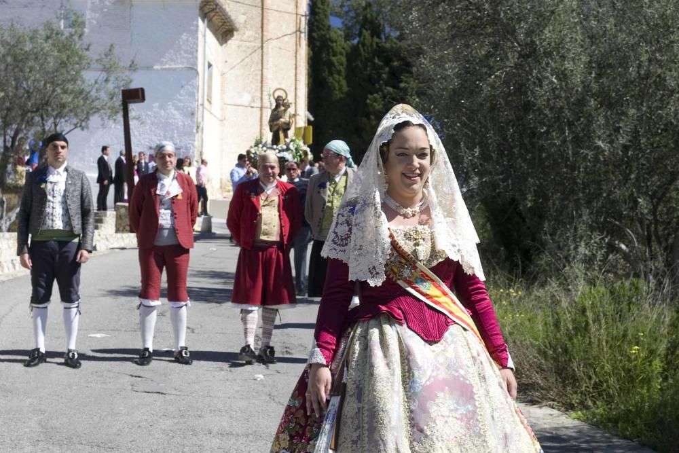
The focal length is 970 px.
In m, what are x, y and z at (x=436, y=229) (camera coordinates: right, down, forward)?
(0.40, 0.01, 3.94)

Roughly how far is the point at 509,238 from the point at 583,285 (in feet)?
19.5

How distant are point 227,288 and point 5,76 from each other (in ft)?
40.1

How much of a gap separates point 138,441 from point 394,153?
3090mm

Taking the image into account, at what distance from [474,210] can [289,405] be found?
32.6 feet

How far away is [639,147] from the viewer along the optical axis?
11.0 metres

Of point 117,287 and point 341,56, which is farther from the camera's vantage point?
point 341,56

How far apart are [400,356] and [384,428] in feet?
0.96

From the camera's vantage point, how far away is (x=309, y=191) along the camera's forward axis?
11.1 metres

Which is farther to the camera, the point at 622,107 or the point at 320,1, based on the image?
the point at 320,1

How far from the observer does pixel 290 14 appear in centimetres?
4166

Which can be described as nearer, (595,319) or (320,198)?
(595,319)

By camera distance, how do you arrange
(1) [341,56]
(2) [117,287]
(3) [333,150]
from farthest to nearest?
(1) [341,56] > (2) [117,287] > (3) [333,150]

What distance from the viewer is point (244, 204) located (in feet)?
29.8

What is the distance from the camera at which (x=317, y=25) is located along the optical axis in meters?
51.0

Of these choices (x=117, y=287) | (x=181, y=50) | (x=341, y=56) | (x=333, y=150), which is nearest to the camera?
(x=333, y=150)

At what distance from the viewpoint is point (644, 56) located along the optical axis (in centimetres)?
1093

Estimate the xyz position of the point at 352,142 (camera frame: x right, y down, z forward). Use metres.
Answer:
(0.62, -4.13, 47.47)

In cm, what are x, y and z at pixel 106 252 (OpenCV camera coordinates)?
(-491, 54, 2038)

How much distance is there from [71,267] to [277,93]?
109ft

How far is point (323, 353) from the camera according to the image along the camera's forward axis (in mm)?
3715

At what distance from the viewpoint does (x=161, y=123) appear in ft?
114

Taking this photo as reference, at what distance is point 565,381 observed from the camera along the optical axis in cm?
737
